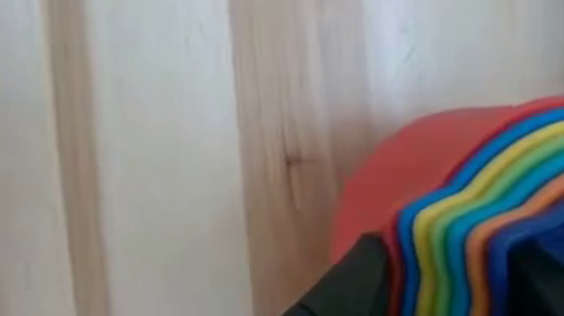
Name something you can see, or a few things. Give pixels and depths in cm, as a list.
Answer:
- measuring cups (547, 215): 9.0 cm

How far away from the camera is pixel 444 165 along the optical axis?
0.341 feet

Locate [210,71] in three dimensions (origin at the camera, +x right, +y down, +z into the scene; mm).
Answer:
(-18, -23, 153)

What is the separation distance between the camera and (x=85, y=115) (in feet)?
0.484

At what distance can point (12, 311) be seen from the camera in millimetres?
147

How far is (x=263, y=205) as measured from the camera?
0.515ft

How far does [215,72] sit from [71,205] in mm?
49

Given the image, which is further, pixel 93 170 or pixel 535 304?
pixel 93 170

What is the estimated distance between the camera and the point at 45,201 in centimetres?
14.7

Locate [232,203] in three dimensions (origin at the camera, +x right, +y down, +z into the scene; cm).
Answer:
(-1.2, 1.2, 15.5)

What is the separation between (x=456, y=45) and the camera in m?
0.166

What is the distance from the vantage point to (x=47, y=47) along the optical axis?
145 mm

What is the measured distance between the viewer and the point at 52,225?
147 millimetres

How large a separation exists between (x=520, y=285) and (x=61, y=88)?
117 mm

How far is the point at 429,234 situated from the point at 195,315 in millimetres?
84

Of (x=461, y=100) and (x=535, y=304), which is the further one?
(x=461, y=100)

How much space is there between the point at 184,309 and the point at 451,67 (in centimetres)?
10.5

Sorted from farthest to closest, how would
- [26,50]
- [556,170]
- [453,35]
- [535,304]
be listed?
[453,35]
[26,50]
[556,170]
[535,304]
